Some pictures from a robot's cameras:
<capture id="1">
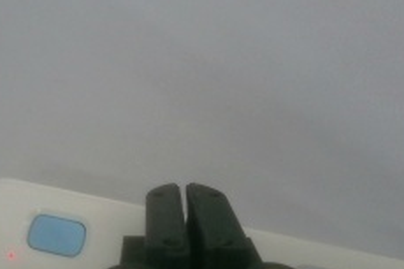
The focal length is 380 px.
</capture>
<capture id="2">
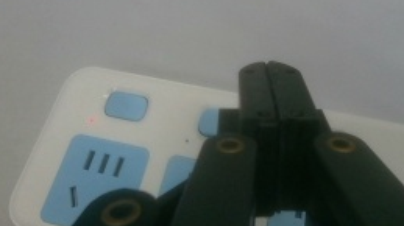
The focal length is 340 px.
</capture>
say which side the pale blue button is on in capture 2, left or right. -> left
